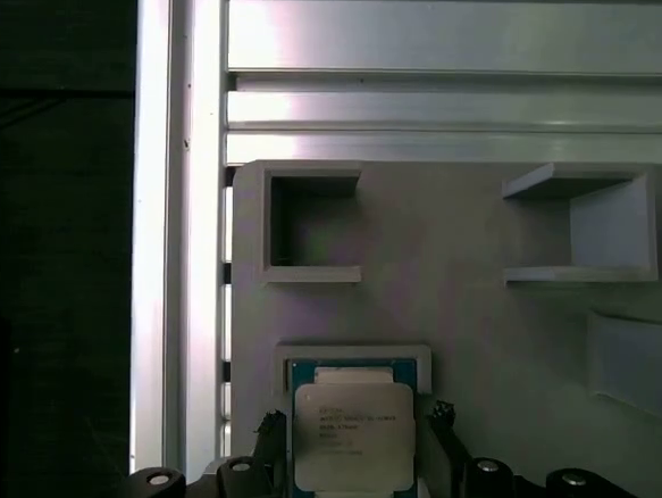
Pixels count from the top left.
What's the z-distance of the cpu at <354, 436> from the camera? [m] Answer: Roughly 0.155m
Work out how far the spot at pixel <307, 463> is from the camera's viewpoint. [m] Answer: Roughly 0.157m
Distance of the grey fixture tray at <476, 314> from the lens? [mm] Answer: Roughly 178mm
